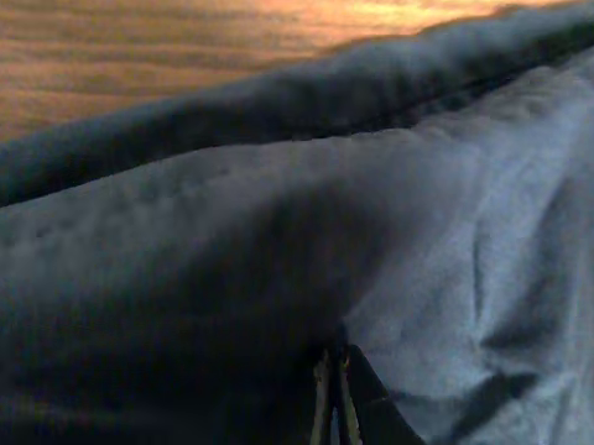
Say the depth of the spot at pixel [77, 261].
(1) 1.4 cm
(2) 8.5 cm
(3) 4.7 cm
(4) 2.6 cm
2
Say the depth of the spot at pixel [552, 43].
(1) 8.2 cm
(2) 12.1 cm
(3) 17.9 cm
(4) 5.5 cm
2
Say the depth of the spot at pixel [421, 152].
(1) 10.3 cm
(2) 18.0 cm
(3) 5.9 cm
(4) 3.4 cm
1
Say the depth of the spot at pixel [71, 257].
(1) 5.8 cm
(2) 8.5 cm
2
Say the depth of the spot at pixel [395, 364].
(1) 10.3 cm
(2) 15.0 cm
1
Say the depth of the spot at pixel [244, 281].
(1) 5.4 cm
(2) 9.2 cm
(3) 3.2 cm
2
